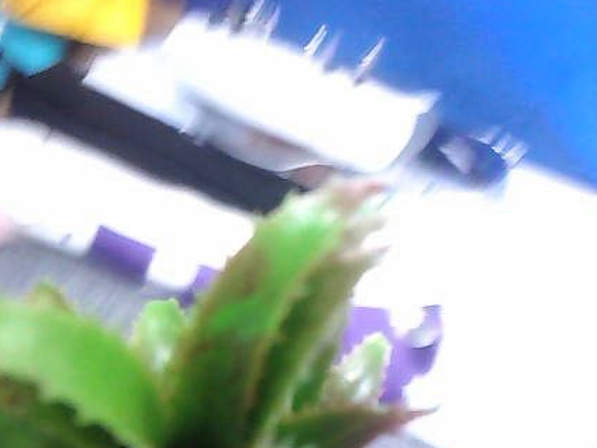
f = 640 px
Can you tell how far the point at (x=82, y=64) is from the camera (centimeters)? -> 43
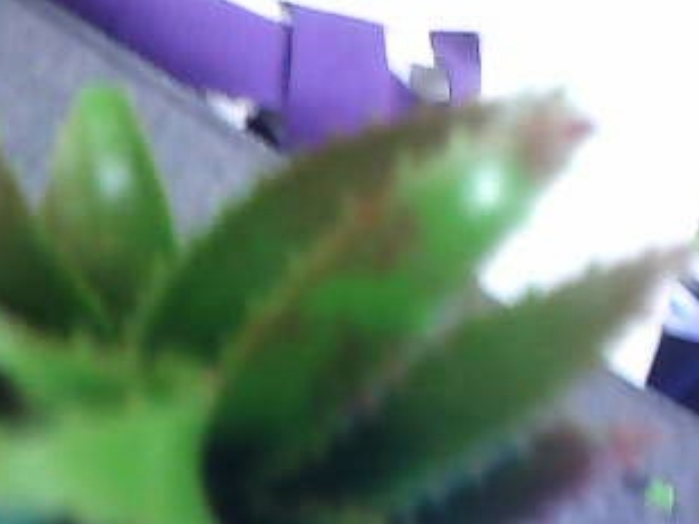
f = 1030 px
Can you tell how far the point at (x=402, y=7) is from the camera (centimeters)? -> 36
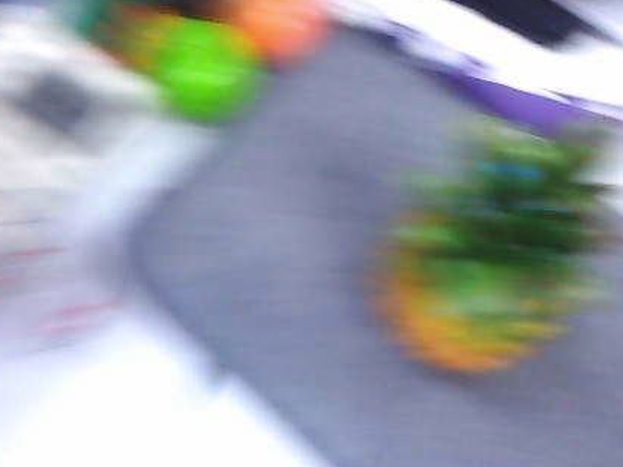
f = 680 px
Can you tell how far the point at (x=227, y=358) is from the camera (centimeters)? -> 44
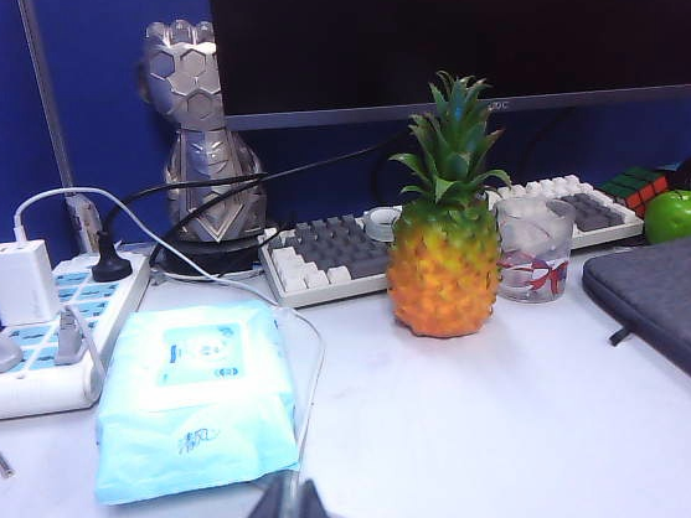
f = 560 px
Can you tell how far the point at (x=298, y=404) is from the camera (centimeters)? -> 43
